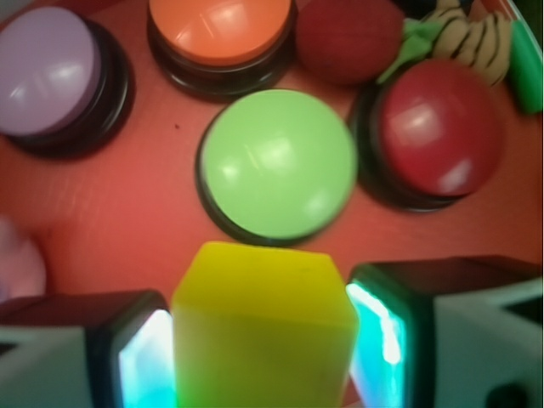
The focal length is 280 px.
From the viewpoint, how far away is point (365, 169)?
0.154 m

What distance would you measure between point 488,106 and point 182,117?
16.6cm

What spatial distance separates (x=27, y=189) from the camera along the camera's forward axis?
15.8 centimetres

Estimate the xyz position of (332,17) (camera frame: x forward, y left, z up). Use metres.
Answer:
(0.128, -0.036, 0.091)

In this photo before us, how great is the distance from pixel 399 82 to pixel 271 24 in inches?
2.72

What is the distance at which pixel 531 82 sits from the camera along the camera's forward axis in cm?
16.0

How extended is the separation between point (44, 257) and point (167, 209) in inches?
3.13

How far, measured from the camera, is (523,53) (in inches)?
6.24

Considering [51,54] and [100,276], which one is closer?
[51,54]

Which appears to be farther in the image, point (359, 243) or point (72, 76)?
point (359, 243)

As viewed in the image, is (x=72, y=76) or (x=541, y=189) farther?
(x=541, y=189)

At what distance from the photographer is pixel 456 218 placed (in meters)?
0.172

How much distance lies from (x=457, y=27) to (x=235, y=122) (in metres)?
0.127

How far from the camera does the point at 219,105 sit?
0.541ft

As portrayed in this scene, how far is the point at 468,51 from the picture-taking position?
135mm

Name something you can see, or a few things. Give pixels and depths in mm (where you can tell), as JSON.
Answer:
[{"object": "light-green button", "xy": [280, 164], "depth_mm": 131}, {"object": "block", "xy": [265, 326]}]

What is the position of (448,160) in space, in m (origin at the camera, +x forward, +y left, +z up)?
(0.134, -0.094, 0.024)

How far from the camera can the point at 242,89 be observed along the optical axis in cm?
15.4
